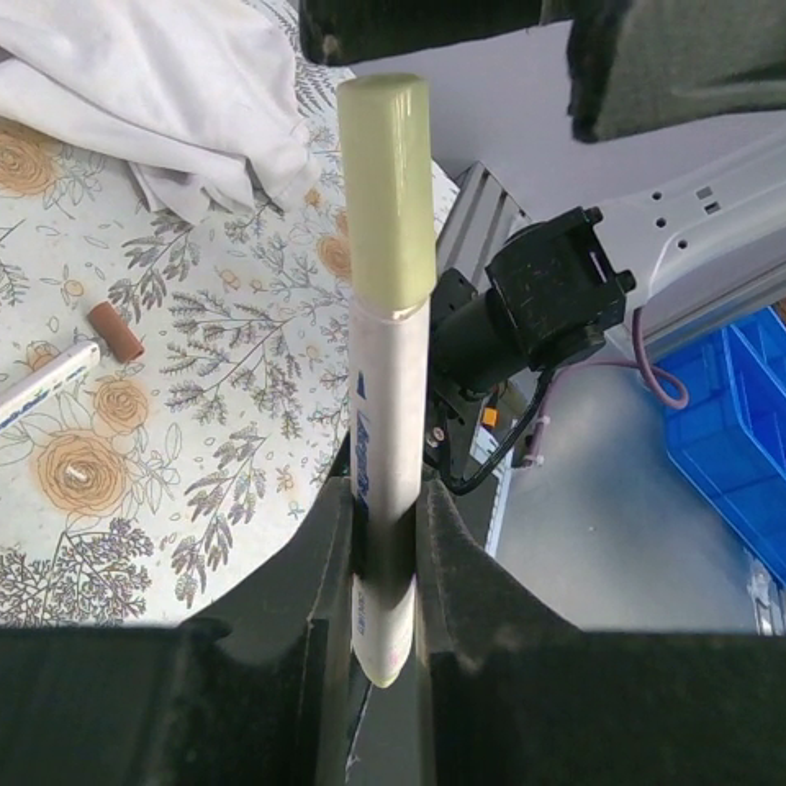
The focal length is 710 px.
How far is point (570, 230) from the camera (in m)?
0.439
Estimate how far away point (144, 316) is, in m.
0.373
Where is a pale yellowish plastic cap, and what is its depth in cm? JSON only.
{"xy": [382, 102], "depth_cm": 8.7}
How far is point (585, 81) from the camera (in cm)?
6.5
